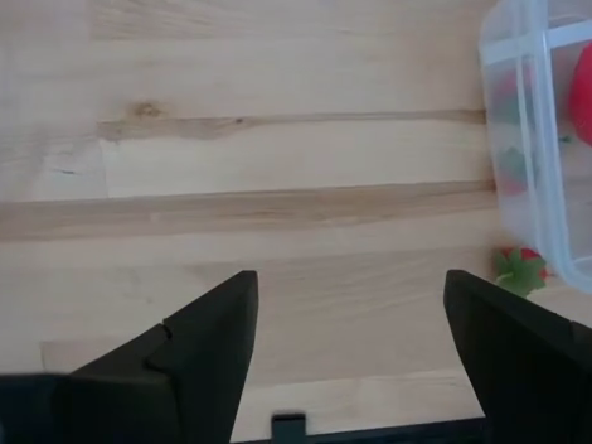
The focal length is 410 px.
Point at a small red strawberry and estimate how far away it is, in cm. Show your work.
Pixel: (520, 266)
Opposite edges: (496, 274), (545, 271)
Size in pixels = sqrt((545 - 496)**2 + (274 - 271)**2) = 49 px
True size ~ 3.1 cm
Depth = focal length * true size / size in pixels = 410 * 3.1 / 49 = 25.9 cm
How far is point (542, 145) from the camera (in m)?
0.191
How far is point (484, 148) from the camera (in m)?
0.273
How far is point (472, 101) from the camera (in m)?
0.267
